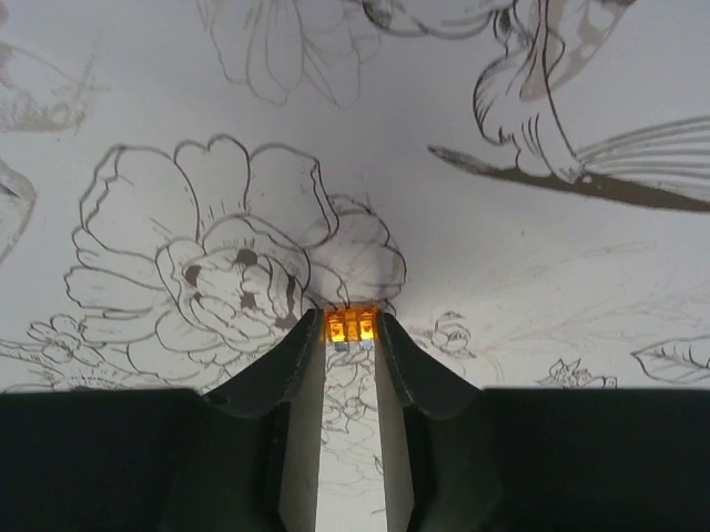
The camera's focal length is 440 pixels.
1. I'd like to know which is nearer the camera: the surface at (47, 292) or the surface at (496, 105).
surface at (496, 105)
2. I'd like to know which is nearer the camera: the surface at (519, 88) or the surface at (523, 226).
surface at (519, 88)
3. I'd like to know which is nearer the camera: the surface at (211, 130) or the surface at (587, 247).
surface at (211, 130)
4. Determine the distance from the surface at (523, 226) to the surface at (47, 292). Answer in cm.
15.7
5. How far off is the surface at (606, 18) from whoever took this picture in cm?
10.6
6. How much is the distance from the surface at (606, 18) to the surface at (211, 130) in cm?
10.4
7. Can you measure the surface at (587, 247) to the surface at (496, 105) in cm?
5.9
